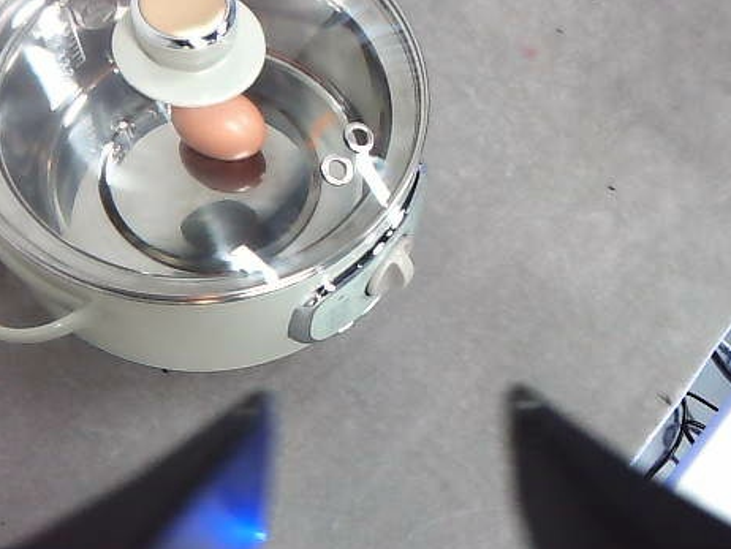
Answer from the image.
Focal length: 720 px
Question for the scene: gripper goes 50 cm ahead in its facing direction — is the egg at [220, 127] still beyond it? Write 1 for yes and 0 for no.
0
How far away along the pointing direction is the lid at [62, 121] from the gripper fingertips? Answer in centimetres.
31
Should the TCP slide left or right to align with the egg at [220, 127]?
left
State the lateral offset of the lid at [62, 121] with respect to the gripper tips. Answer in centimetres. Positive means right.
-19
